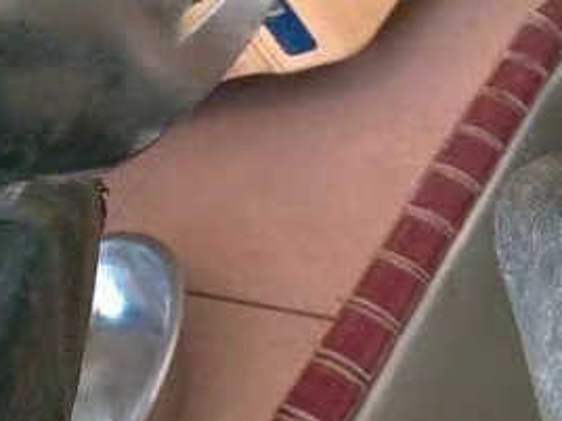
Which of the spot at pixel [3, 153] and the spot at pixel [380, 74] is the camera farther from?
the spot at pixel [380, 74]
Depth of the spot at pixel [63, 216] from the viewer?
8.5 cm
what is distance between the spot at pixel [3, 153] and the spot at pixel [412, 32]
29.3 cm
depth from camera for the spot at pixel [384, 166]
30.4 cm
